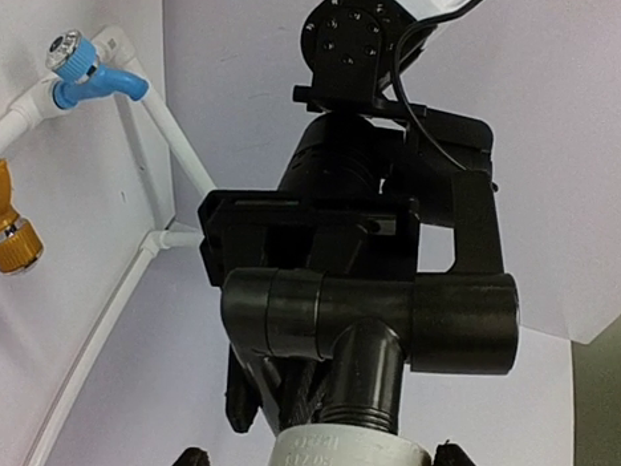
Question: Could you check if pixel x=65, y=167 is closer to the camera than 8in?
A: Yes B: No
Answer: B

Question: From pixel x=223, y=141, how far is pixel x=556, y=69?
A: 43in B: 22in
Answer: B

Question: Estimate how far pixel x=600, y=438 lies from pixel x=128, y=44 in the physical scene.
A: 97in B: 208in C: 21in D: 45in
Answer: D

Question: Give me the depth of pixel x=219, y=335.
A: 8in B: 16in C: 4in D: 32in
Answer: D

